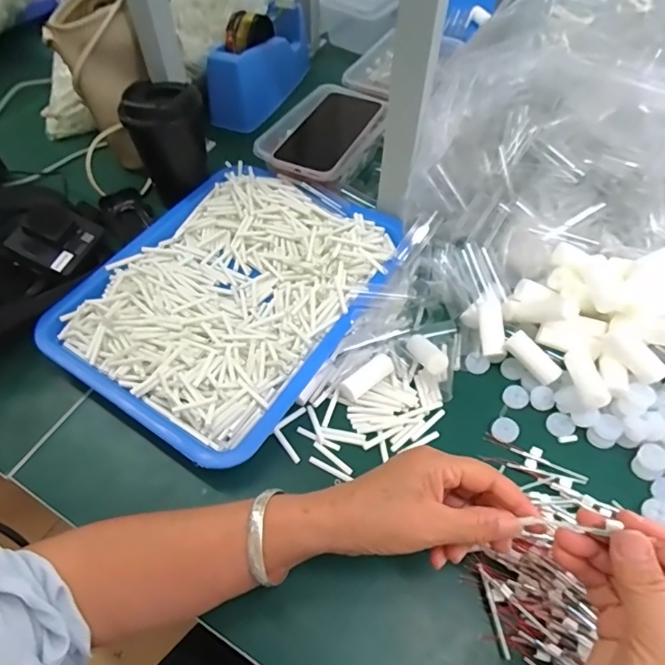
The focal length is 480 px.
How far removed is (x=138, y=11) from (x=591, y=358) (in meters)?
0.551

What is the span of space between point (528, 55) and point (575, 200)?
0.472 ft

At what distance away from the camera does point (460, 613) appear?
1.098ft

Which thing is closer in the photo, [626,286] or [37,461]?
[37,461]

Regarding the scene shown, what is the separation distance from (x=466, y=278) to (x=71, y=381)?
39.9 centimetres

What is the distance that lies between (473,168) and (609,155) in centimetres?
13.1

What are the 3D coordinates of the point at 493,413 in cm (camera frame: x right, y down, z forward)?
(13.9, 7.3, 43.3)

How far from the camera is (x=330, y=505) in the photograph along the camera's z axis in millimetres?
292

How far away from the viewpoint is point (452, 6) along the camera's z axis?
841mm

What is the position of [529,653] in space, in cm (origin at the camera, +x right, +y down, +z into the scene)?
(13.0, 21.6, 32.2)

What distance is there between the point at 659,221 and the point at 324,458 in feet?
1.337

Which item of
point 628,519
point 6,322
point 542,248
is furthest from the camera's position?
point 542,248

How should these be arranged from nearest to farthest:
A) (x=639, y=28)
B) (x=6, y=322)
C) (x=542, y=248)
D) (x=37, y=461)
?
(x=37, y=461) < (x=6, y=322) < (x=542, y=248) < (x=639, y=28)

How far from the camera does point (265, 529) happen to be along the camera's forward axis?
0.294 m

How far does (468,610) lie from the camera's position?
0.336 metres

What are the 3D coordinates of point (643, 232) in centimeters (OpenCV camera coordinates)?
(30.2, -9.6, 51.0)

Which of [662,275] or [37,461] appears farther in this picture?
[662,275]

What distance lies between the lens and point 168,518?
0.303m

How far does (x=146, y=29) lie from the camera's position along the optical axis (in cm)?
50.6

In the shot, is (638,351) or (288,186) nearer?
(638,351)

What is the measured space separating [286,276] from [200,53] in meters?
0.371

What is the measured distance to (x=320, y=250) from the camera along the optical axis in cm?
51.1

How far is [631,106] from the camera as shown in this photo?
1.610 ft
